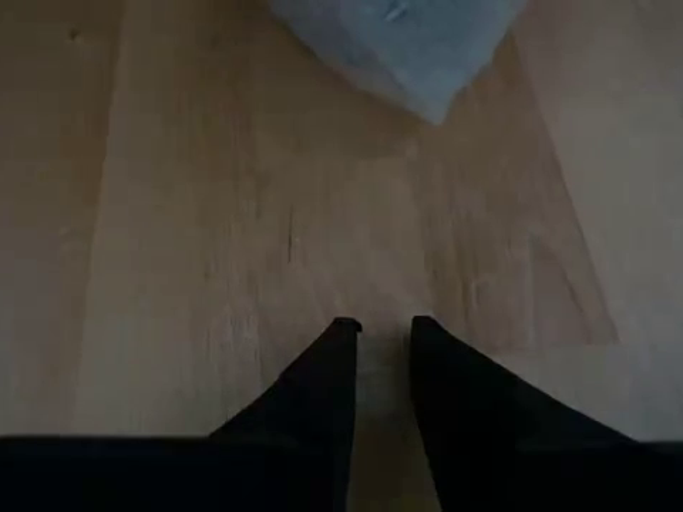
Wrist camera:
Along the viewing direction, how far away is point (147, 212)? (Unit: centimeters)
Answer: 12.2 centimeters, roughly.
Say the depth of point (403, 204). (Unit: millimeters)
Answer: Looks like 121 millimeters.
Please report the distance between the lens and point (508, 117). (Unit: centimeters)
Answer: It's roughly 13.2 centimeters from the lens.
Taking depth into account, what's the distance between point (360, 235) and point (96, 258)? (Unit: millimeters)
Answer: Around 68 millimeters.
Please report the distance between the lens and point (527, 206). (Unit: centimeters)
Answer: The depth is 12.1 centimeters.
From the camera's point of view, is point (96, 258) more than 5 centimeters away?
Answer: Yep
